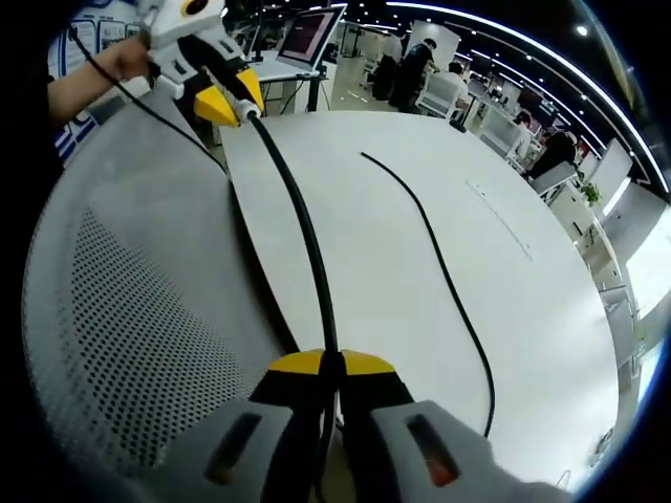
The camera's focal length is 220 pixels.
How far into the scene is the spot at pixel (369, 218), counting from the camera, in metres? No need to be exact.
0.37

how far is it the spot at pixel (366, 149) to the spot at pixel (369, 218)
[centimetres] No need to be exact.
25

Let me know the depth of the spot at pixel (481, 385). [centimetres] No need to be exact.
23

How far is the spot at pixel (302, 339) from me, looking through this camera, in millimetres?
240

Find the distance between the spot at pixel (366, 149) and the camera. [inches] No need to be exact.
20

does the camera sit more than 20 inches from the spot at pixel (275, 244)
Nope

